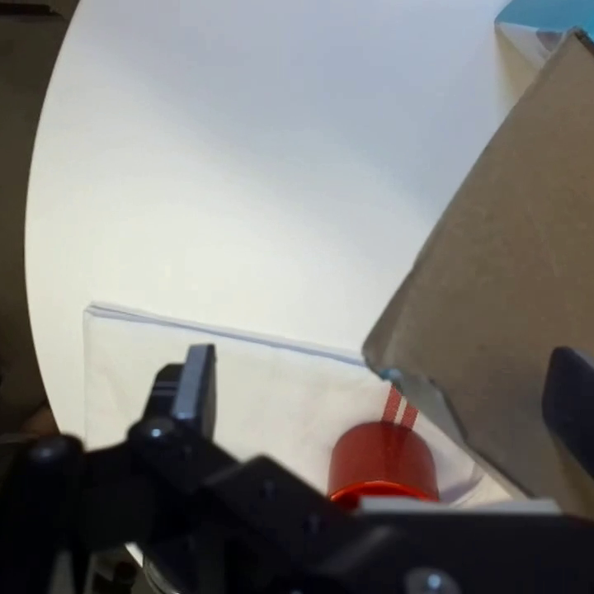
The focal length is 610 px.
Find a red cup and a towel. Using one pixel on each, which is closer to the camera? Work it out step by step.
Red cup: pixel (383, 467), depth ≈ 41.6 cm
Towel: pixel (299, 390), depth ≈ 47.9 cm
Comparison: 41.6 < 47.9
Answer: red cup
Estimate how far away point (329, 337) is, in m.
0.462
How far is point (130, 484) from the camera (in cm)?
11.0
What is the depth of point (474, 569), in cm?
8.3
